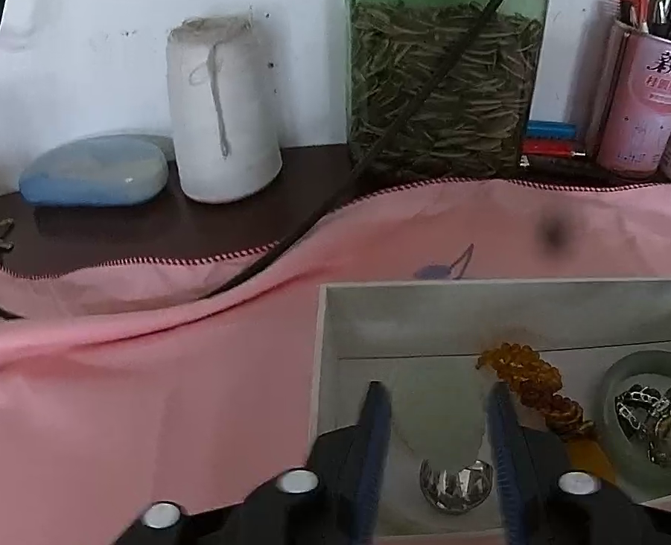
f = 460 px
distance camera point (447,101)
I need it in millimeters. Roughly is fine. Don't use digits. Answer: two hundred forty millimetres
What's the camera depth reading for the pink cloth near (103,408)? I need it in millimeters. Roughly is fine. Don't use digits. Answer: one hundred eighty-seven millimetres
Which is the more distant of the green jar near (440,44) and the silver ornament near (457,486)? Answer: the green jar
